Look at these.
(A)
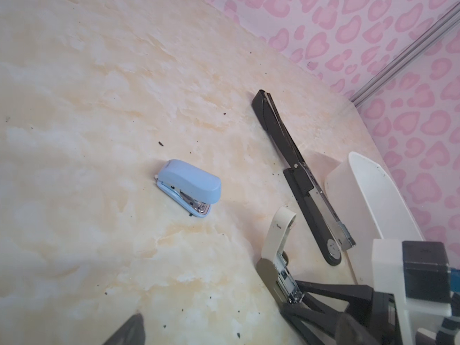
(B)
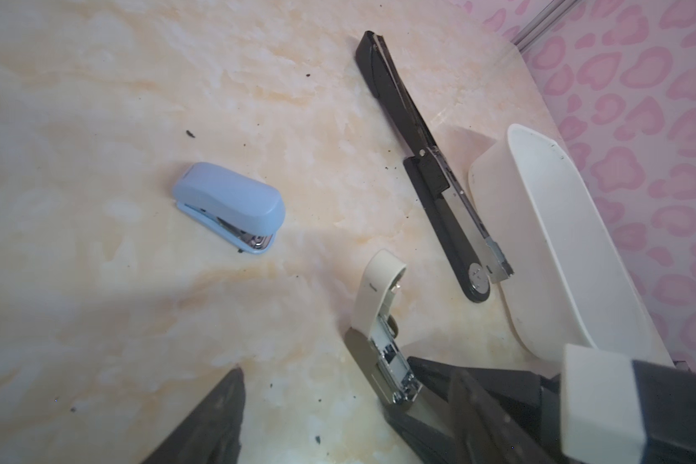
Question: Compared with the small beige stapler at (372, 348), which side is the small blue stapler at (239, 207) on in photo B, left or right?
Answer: left

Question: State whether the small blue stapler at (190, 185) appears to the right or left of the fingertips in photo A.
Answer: left

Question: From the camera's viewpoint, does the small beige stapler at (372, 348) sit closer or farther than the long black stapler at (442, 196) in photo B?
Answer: closer

